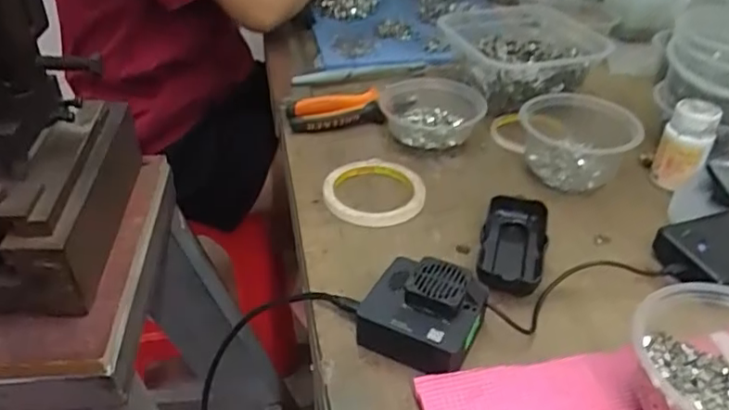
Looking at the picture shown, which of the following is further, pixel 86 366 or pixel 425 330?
pixel 86 366

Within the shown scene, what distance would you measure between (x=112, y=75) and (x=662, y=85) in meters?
0.79

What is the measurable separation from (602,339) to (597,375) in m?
0.04

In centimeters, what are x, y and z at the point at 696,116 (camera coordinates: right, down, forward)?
(30.8, -8.2, 56.0)

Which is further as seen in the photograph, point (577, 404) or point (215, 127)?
point (215, 127)

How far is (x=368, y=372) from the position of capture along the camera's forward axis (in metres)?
0.42

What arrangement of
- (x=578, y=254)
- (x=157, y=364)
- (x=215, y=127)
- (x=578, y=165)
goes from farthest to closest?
(x=157, y=364) → (x=215, y=127) → (x=578, y=165) → (x=578, y=254)

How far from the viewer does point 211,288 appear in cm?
79.2

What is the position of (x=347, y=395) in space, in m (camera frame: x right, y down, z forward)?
(-0.012, 0.131, 0.413)

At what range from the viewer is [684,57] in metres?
0.60

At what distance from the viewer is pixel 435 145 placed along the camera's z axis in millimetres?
637

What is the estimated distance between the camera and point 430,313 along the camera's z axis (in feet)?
1.37

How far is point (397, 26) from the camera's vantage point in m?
0.86

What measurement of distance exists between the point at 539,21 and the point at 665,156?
335mm

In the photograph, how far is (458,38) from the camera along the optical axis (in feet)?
2.63

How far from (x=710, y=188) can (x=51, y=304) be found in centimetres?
60.9

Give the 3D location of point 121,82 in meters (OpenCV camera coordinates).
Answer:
(-0.387, -0.196, 0.962)

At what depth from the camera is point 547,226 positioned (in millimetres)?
512

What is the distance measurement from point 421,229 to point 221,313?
14.73 inches

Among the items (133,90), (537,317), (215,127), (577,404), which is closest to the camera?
(577,404)

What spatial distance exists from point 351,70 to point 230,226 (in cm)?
37.1

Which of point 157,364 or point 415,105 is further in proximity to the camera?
point 157,364

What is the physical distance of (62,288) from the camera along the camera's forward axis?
48.0 centimetres
